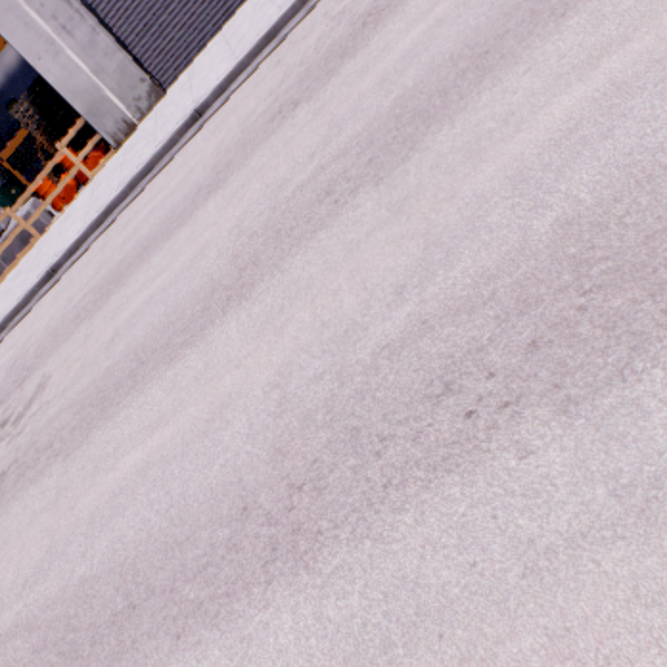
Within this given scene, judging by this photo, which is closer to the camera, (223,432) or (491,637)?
(491,637)

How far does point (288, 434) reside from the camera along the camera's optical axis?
486cm

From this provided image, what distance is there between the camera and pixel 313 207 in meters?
7.31

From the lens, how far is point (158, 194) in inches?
499

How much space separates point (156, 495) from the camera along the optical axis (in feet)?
18.0

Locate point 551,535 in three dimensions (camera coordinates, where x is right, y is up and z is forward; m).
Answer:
(1.04, -1.00, 3.06)

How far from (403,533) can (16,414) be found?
29.0 ft

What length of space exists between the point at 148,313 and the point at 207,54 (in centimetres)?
1046

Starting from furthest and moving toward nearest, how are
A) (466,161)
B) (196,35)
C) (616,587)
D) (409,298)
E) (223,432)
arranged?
(196,35)
(466,161)
(223,432)
(409,298)
(616,587)

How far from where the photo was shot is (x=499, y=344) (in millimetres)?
4146

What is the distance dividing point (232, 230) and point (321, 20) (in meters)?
5.56

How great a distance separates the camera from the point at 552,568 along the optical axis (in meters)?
2.94

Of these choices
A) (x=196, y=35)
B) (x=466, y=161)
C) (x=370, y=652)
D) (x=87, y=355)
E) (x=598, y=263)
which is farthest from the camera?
(x=196, y=35)

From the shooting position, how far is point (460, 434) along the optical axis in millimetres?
3824

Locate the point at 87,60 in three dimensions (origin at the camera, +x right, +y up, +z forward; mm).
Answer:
(-6592, 7055, 16833)

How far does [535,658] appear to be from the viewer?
269cm

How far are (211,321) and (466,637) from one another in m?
5.00

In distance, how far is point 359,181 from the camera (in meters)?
6.98

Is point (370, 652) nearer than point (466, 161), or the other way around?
point (370, 652)

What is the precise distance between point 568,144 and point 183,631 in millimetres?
4512

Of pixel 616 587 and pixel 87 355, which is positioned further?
pixel 87 355

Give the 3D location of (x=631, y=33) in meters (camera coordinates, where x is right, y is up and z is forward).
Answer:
(2.15, 2.15, 5.53)

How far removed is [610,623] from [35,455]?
784 centimetres
